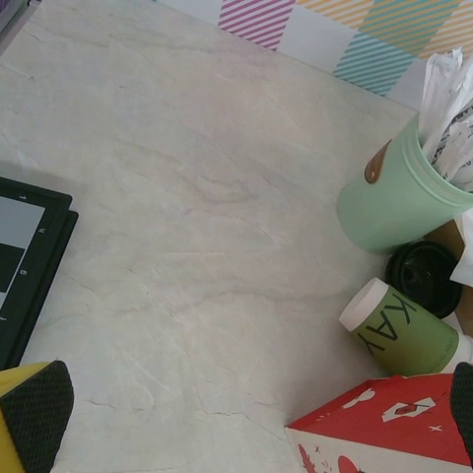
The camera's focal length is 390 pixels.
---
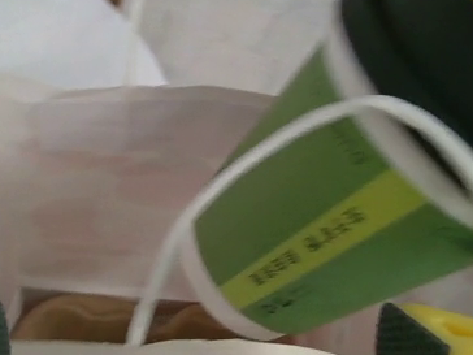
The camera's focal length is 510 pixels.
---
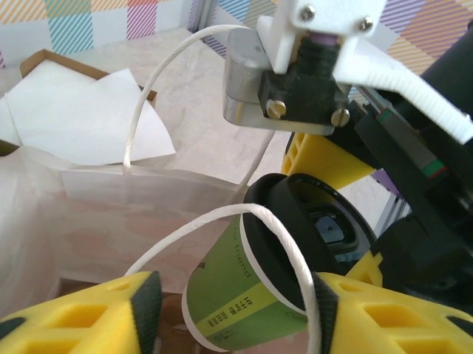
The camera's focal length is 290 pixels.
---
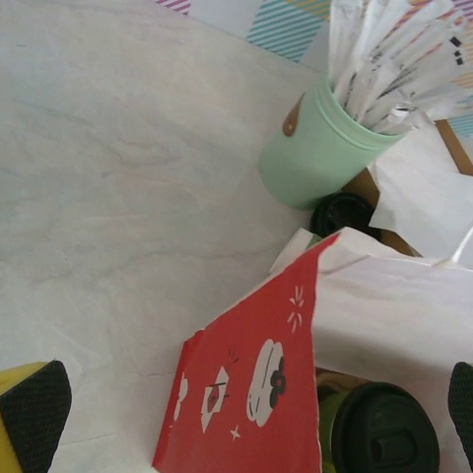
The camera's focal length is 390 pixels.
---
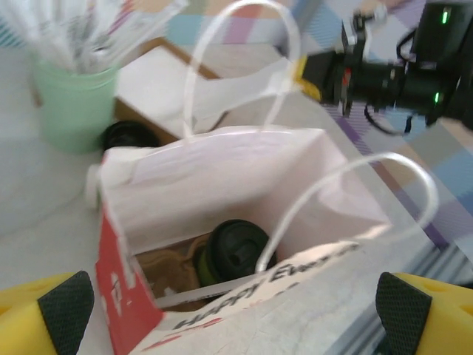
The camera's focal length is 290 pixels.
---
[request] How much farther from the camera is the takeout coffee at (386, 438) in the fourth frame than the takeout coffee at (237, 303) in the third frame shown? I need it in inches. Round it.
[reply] 5 inches
